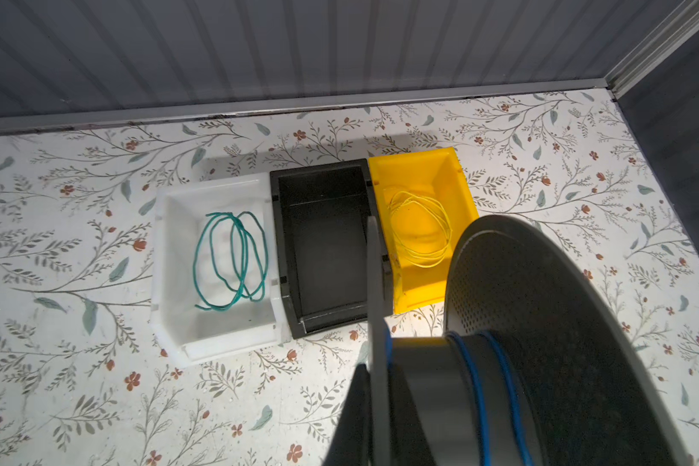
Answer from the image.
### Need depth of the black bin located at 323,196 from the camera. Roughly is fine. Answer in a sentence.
From where the picture was taken, the black bin located at 323,196 is about 0.41 meters away.

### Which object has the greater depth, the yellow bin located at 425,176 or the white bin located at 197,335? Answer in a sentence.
Seen from the camera, of the yellow bin located at 425,176 and the white bin located at 197,335 the further one is the yellow bin.

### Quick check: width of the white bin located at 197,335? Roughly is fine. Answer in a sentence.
The true width of the white bin located at 197,335 is 0.12 meters.

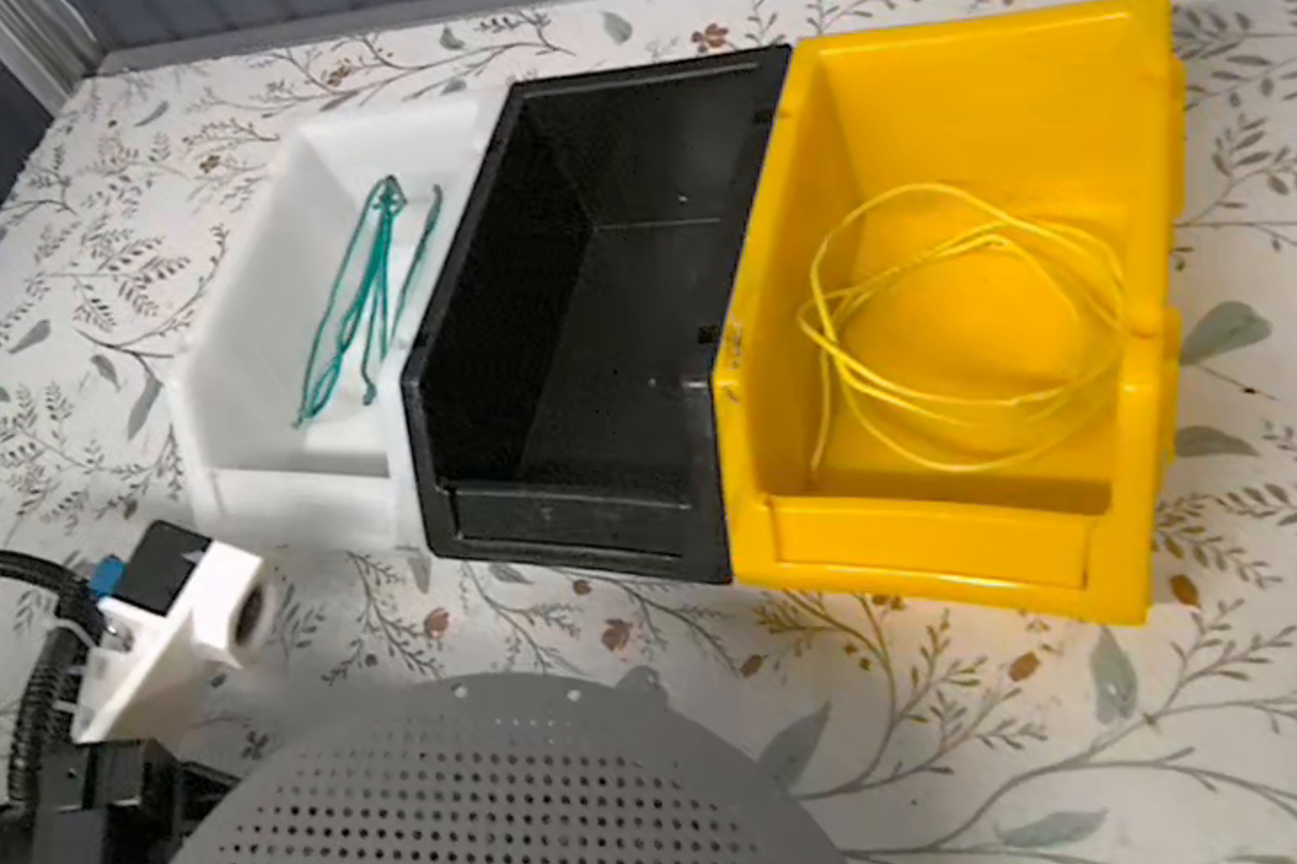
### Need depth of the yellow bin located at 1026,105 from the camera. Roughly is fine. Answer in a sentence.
From where the picture was taken, the yellow bin located at 1026,105 is about 0.41 meters away.

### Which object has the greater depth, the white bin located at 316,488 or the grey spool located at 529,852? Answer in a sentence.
Seen from the camera, of the white bin located at 316,488 and the grey spool located at 529,852 the further one is the white bin.

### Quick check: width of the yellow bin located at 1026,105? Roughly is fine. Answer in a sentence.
The true width of the yellow bin located at 1026,105 is 0.12 meters.

